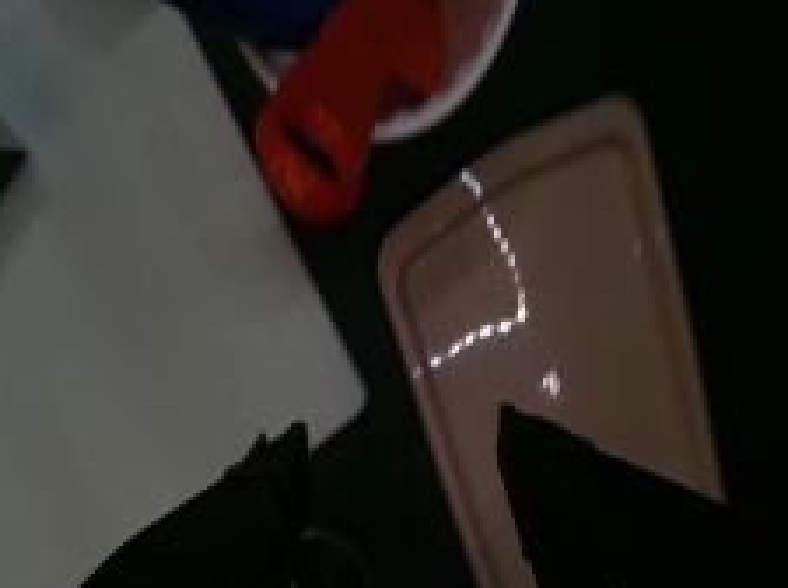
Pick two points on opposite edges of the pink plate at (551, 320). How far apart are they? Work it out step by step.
Physical size ≈ 14.2 cm
Edges: (426, 424), (690, 341)
Size in pixels = sqrt((690 - 426)^2 + (424 - 341)^2) = 277 px
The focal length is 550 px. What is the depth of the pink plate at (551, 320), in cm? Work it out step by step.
Depth = focal length * physical size / size in pixels = 550 * 14.2 / 277 = 28.2 cm
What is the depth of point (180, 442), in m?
0.28
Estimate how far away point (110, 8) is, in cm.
23.7
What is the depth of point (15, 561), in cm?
28.9
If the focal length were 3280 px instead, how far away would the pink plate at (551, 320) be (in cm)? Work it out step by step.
Depth = focal length * physical size / size in pixels = 3280 * 14.2 / 277 = 168.1 cm
